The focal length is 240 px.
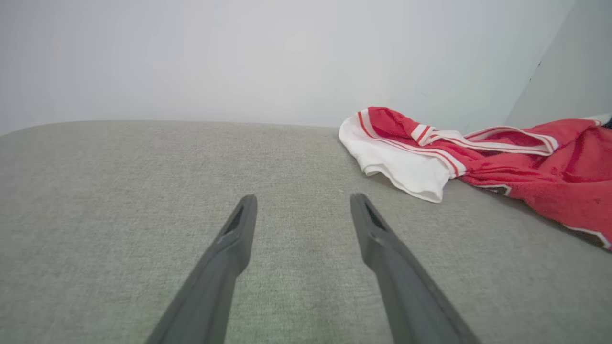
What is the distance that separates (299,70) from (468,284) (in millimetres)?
430

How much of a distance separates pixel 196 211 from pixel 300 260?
0.301 ft

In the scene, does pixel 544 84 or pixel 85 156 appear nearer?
pixel 85 156

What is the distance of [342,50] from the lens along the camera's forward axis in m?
0.457

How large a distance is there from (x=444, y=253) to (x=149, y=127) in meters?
0.356

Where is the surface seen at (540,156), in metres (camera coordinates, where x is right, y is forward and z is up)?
(0.239, 0.229, 0.010)

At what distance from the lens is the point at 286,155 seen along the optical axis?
0.875 feet

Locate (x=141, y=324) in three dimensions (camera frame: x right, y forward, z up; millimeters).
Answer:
(-87, 122, -85)

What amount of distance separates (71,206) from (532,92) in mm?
895

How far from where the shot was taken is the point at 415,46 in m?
0.472

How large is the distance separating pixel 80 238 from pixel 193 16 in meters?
0.384

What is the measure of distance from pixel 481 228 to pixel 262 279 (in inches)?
7.26

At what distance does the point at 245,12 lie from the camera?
40.0 centimetres

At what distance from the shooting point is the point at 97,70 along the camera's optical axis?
1.362 ft

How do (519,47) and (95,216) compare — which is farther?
(519,47)

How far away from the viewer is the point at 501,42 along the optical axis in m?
0.492

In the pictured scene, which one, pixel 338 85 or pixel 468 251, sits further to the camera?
pixel 338 85

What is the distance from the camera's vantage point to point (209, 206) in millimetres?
192

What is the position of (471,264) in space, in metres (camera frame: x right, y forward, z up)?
(0.121, 0.167, -0.072)

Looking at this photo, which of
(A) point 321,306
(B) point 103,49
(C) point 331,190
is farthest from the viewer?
(B) point 103,49

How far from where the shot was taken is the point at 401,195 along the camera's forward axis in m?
0.223

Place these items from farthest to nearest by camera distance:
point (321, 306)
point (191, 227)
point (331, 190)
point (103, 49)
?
1. point (103, 49)
2. point (331, 190)
3. point (191, 227)
4. point (321, 306)

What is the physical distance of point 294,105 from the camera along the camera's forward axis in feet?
1.657
